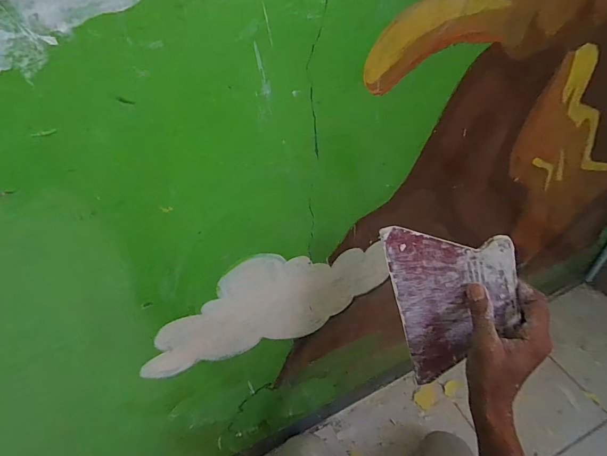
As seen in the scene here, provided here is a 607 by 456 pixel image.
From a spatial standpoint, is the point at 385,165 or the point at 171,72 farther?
the point at 385,165

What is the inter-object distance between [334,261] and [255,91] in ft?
0.927

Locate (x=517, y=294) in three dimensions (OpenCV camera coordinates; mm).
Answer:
(239, 74, 406)

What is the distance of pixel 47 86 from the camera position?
10.43 inches

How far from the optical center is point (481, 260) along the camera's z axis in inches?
15.76

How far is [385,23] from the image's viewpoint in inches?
13.56

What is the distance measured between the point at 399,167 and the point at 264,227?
7.49 inches

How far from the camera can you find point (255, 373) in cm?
66.1

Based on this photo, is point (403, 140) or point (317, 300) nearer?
point (403, 140)

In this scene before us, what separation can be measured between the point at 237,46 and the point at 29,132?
0.174 m

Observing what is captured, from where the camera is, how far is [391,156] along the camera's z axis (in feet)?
1.509

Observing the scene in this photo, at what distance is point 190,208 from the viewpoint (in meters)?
0.381

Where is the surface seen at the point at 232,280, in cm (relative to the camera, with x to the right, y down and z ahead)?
(-9.2, 6.8, 47.4)

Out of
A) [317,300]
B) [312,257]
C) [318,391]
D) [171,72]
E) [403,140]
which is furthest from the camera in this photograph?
[318,391]

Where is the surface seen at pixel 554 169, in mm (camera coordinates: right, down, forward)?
(440, -102, 640)

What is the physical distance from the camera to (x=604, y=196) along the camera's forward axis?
0.842 m

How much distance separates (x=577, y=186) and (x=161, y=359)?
924 millimetres

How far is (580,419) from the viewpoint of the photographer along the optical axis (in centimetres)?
89.0

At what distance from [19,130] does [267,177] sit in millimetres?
213

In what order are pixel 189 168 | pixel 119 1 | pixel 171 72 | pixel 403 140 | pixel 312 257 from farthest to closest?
pixel 312 257, pixel 403 140, pixel 189 168, pixel 171 72, pixel 119 1

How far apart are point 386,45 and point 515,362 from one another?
1.143 feet

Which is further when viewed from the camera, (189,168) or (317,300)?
(317,300)

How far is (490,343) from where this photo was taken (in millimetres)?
381
